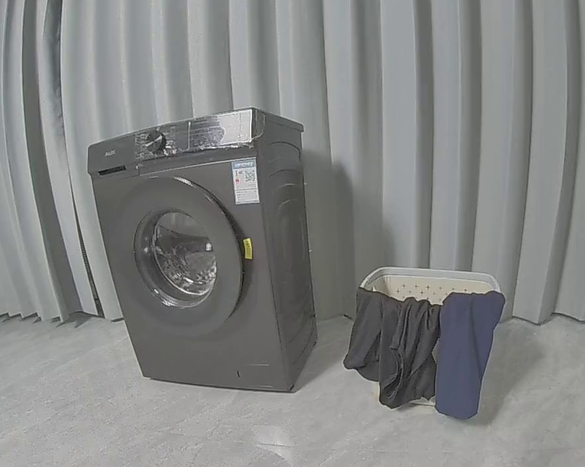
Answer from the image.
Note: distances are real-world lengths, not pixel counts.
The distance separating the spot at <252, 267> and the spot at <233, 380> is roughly 0.403 m.
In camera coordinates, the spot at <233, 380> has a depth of 1.072 m.
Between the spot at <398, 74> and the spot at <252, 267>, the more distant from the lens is the spot at <398, 74>.
